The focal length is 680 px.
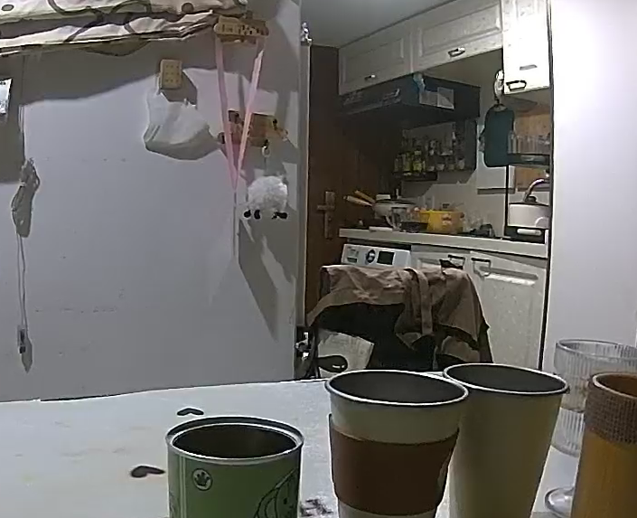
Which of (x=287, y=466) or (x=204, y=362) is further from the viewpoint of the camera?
(x=204, y=362)

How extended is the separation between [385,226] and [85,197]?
7.774 feet

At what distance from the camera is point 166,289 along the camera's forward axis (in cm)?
131.4

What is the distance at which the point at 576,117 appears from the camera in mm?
2035

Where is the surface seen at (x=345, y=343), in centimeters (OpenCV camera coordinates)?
(5.8, 18.0, 143.6)

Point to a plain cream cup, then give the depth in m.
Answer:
[501,451], 0.380 m

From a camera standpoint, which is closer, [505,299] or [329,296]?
[329,296]

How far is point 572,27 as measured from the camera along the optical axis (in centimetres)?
201.8

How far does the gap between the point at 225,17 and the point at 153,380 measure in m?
0.751

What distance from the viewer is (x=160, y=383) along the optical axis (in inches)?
51.71

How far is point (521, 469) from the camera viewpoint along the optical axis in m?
0.382

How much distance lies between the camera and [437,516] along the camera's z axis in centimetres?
42.4

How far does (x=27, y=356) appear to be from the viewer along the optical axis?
1.206 meters

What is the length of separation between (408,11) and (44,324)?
2.361 metres

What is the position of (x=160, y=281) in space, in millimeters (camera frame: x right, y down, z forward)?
(-312, 40, 1309)

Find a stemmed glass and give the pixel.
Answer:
(572,374)

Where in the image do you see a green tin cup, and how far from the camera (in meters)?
(236, 510), 0.304 meters

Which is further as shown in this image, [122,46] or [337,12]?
[337,12]

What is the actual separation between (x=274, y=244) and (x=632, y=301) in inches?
43.04

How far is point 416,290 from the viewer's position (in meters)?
1.489
